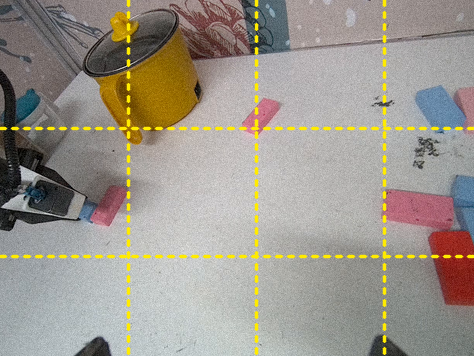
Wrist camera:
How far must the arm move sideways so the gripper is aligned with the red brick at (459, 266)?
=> right: 19.4 centimetres
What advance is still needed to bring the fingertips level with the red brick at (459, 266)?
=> 12.2 centimetres
